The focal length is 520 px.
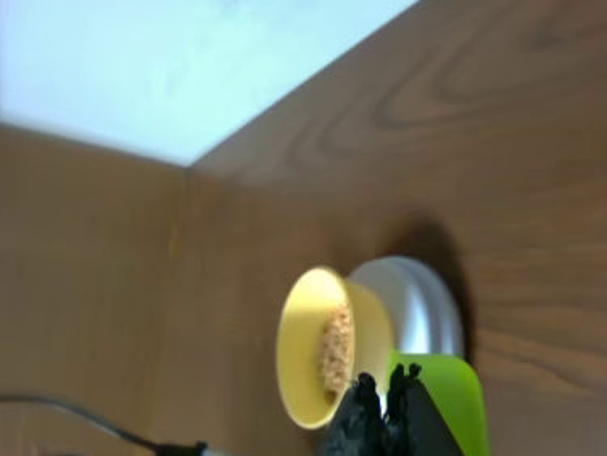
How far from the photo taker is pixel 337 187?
581 mm

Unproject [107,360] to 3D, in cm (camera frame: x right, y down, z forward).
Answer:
(-37.3, 25.5, 105.4)

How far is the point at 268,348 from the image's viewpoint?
2.170 feet

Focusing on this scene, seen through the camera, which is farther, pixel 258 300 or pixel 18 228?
pixel 18 228

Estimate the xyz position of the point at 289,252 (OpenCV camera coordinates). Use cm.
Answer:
(-1.6, 3.0, 66.0)

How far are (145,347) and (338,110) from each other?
70.2cm

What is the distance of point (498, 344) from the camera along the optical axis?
1.131 feet

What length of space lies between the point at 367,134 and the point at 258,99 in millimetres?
298

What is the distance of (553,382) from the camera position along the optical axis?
0.302 meters

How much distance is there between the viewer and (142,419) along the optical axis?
1.069 metres

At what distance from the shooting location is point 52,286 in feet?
3.369

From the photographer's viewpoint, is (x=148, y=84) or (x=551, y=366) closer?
(x=551, y=366)

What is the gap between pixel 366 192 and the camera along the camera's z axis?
1.734ft

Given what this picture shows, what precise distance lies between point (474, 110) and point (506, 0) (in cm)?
8.9

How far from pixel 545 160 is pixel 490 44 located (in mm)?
123

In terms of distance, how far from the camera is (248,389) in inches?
27.29

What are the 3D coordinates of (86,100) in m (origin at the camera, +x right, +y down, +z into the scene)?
(-0.345, -0.204, 0.892)

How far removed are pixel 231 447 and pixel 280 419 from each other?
0.148m

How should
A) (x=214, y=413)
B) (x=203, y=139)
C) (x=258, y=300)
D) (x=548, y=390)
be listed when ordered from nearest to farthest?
1. (x=548, y=390)
2. (x=258, y=300)
3. (x=214, y=413)
4. (x=203, y=139)

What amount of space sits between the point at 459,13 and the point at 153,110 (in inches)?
22.90

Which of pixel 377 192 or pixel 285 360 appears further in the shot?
pixel 377 192

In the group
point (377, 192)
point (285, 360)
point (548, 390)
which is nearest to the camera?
point (548, 390)

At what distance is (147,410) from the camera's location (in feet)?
3.530
